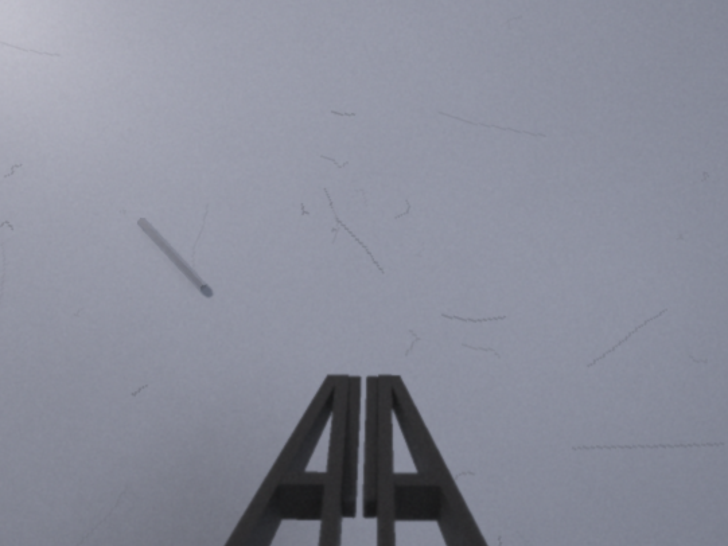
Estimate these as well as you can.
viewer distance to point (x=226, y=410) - 210 millimetres
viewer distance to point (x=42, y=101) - 234 millimetres
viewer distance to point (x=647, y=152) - 223 millimetres
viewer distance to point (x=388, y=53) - 234 millimetres
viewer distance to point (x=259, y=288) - 218 millimetres
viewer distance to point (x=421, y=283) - 216 millimetres
